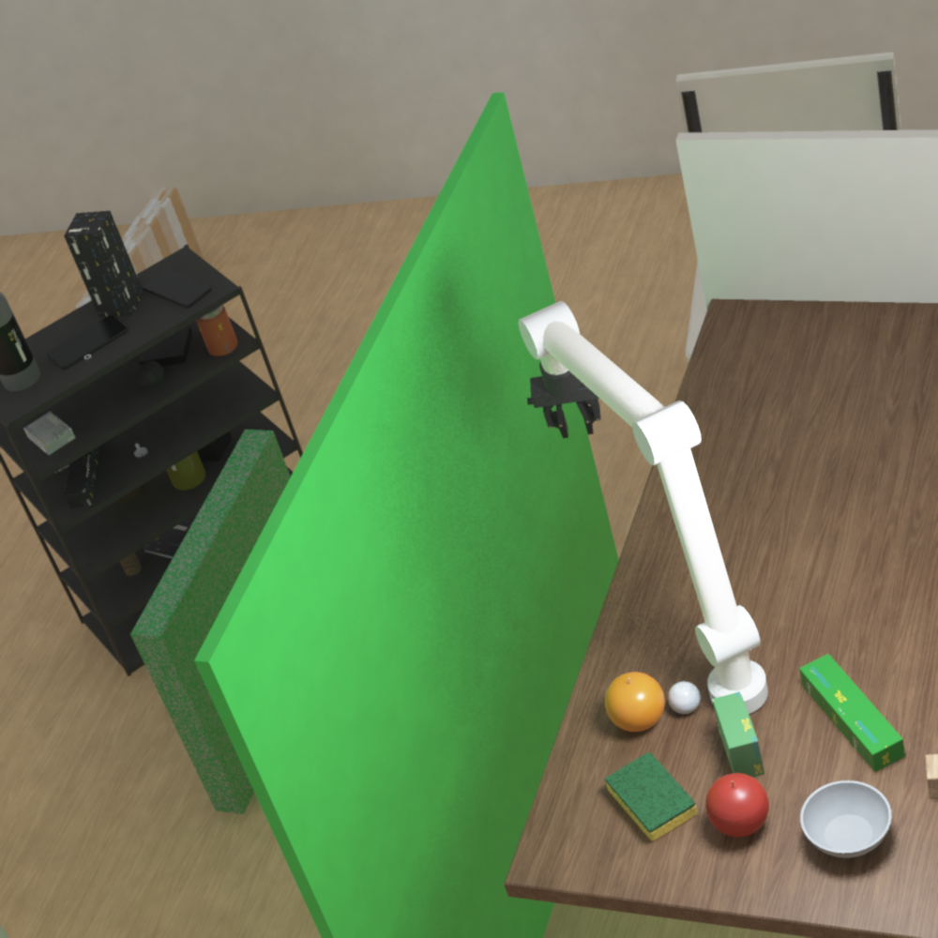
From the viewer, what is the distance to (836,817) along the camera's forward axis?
2.538 metres

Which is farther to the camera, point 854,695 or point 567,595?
point 567,595

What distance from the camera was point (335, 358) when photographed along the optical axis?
500.6 cm

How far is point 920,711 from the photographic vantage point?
2.637 meters

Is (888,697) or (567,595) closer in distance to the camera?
(888,697)

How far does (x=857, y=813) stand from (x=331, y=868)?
0.721 meters

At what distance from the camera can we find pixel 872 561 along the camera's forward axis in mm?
2851

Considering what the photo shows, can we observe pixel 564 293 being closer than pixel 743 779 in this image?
No

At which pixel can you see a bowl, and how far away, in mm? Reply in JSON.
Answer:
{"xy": [846, 818], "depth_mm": 2533}

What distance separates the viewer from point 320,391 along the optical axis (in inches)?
193.78

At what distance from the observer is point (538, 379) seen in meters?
2.857

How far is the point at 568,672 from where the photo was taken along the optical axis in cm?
367.1

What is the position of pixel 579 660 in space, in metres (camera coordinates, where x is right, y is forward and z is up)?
(0.201, 3.722, -0.350)

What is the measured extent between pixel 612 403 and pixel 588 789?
0.510 meters

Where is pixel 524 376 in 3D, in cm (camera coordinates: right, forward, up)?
(9.3, 338.3, 15.3)

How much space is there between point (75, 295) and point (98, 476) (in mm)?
1429

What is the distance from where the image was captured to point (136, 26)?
205.73 inches

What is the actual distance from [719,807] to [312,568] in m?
0.610
